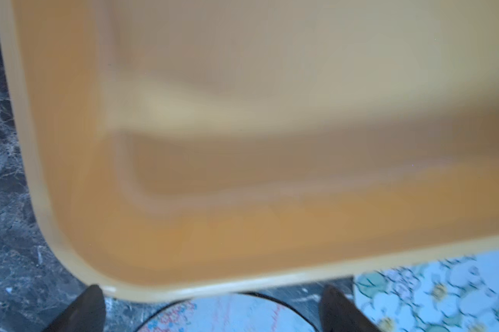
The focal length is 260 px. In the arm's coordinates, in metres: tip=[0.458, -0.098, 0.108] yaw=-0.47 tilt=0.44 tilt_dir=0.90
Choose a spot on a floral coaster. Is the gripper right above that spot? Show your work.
Floral coaster: at (468, 313)
Going straight down, the gripper lands at: (206, 253)
Offset right in the image ≈ 0.214 m
Offset up in the image ≈ -0.077 m
Image right, in the arm's axes = (cos(yaw), sin(yaw)) = (cos(-0.47), sin(-0.47)) = (0.892, -0.453)
Image up, in the arm's axes = (-sin(yaw), cos(yaw)) = (0.453, 0.892)
Move = offset right × image right + offset up × image up = 0.214 × (0.892, -0.453) + (-0.077) × (0.453, 0.892) = (0.156, -0.166) m
Target = tip + move = (0.458, -0.098) + (0.156, -0.166) = (0.614, -0.264) m
Distance to move = √(0.156² + (-0.166)²) = 0.228 m
Lined up (within 0.02 m)? 0.228 ≥ 0.02, so no
